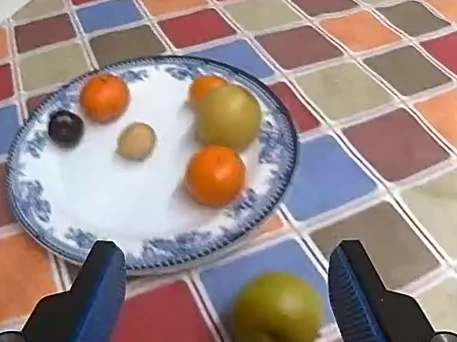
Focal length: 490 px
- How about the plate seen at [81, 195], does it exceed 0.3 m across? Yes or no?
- No
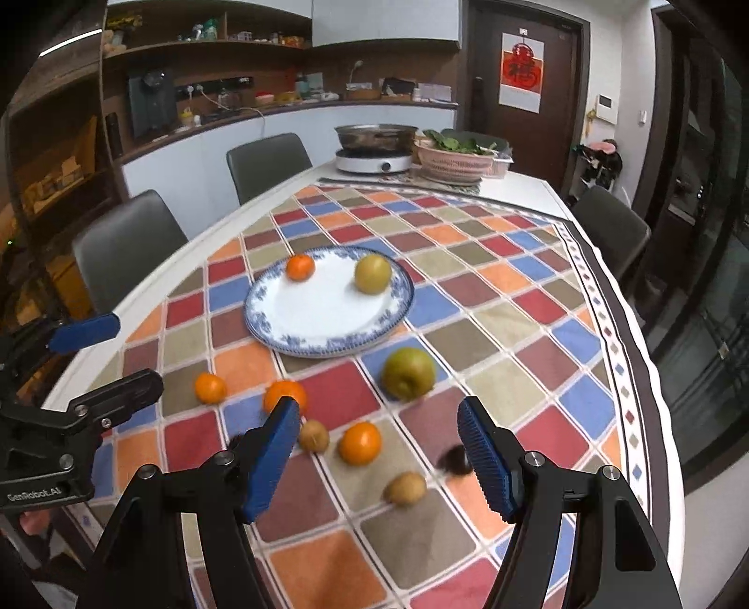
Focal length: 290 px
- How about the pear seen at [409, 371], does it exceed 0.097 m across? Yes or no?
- No
